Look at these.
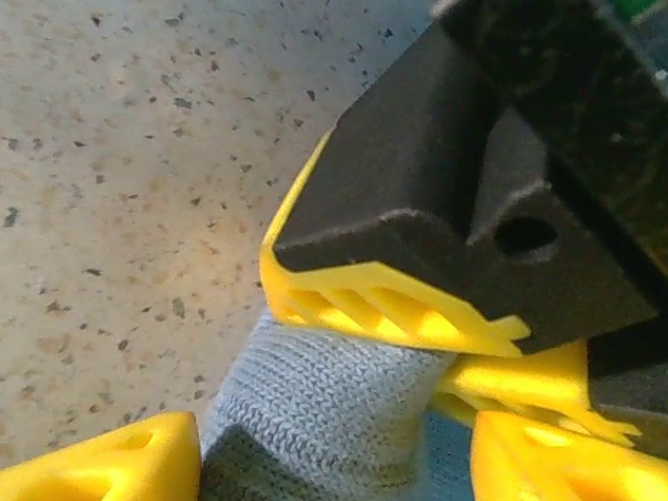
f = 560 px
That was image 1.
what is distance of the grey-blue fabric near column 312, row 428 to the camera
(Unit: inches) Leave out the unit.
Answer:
3.7
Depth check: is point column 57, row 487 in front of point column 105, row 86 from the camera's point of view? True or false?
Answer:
True
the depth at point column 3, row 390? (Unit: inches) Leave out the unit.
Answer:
4.2
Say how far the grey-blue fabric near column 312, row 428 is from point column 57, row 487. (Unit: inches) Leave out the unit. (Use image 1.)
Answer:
1.5
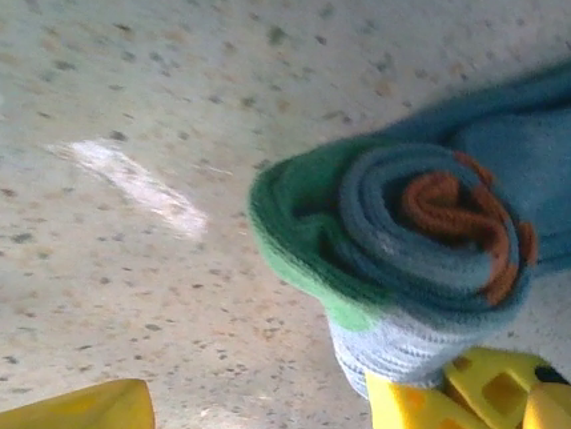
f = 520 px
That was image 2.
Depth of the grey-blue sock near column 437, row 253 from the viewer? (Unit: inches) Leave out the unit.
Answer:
4.0
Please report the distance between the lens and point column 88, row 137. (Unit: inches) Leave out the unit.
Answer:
4.5
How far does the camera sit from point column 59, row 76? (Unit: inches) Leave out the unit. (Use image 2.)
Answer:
4.1
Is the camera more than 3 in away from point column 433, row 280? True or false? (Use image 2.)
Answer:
True
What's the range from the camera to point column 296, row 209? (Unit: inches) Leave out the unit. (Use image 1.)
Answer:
3.4
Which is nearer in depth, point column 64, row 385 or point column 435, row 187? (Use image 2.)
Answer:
point column 435, row 187
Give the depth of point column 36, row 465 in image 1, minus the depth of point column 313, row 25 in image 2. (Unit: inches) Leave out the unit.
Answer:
-1.5
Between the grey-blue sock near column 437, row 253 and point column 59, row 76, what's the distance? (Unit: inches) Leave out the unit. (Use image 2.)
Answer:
3.2
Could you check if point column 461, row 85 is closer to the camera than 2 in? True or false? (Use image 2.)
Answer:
False
